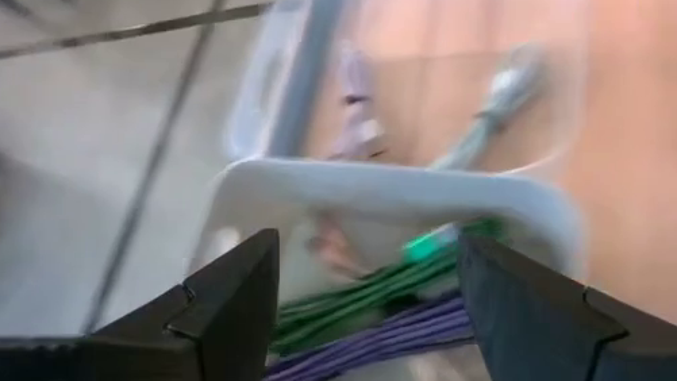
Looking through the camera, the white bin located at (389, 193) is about 24.7 cm away.
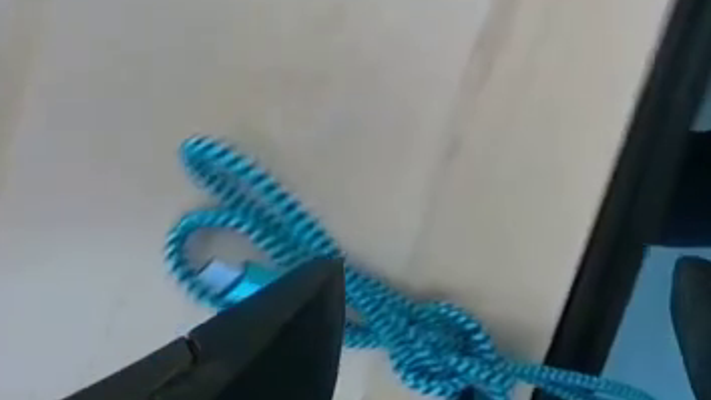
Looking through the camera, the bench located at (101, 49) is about 14.2 cm away.
